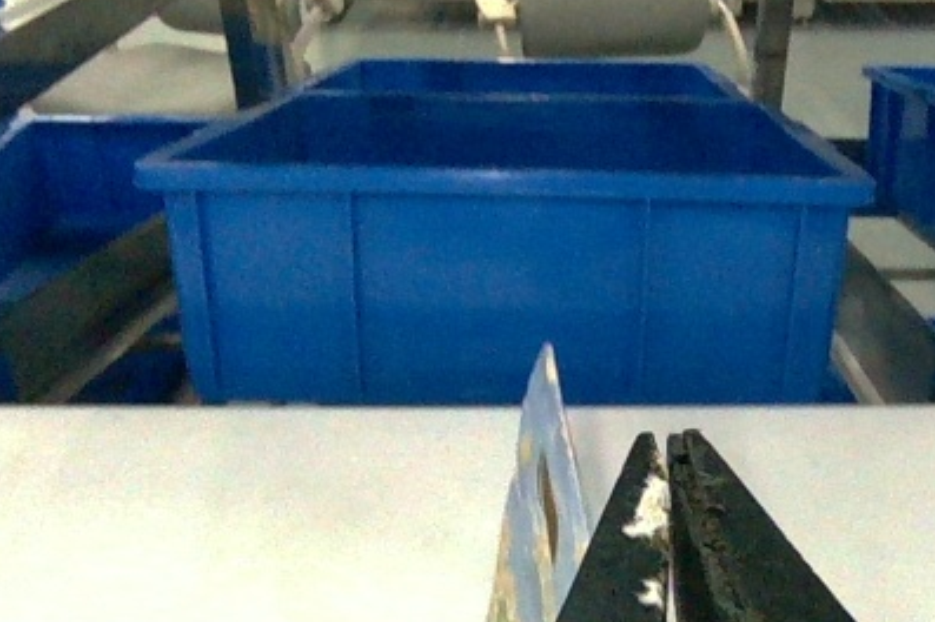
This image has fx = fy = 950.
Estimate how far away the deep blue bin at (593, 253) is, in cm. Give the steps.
Physical size ≈ 42.8 cm
Endpoints: (173, 243), (842, 259)
Apparent size = sqrt((842 - 173)^2 + (259 - 243)^2) = 669 px
Distance from the camera = focal length * physical size / apparent size = 950 * 42.8 / 669 = 60.8 cm
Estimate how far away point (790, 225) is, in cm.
60.2
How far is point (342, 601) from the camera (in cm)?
44.3
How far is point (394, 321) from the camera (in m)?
0.621
